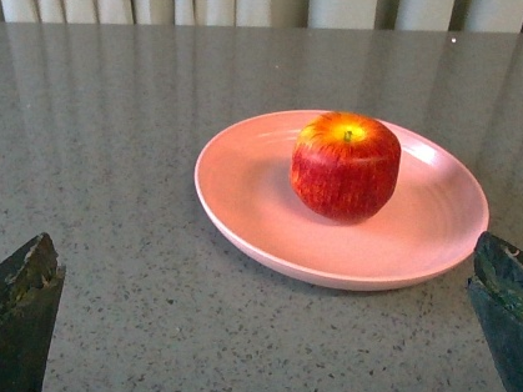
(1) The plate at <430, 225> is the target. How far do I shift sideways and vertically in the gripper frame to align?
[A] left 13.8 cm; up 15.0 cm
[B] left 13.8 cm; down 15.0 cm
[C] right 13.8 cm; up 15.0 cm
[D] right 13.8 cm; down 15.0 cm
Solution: D
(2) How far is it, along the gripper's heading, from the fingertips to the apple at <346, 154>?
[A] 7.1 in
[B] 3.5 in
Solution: A
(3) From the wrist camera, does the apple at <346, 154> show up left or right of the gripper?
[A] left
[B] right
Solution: B
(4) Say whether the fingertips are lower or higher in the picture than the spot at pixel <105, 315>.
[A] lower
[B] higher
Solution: B
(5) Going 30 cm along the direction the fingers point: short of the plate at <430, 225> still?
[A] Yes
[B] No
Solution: B
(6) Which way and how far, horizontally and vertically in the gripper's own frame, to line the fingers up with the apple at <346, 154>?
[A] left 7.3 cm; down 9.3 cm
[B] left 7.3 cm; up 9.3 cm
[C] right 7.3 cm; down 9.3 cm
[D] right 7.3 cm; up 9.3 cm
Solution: C
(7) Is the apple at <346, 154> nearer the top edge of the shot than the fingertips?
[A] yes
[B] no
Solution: A
